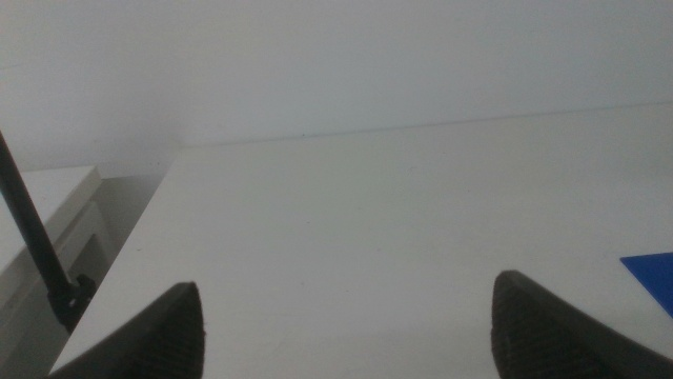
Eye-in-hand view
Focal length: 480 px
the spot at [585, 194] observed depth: 44.8 centimetres
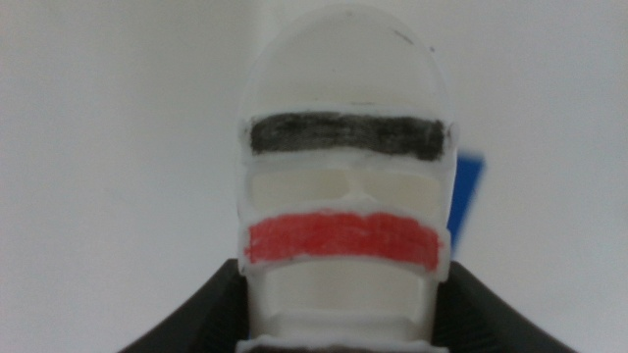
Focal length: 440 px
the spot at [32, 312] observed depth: 26.5 centimetres
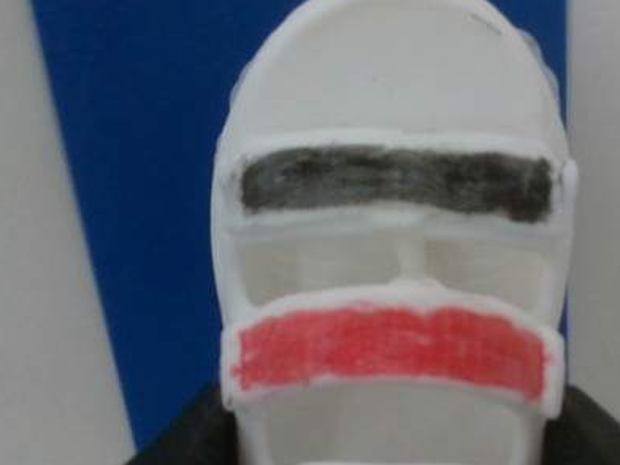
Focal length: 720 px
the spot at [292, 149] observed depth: 9.2 centimetres
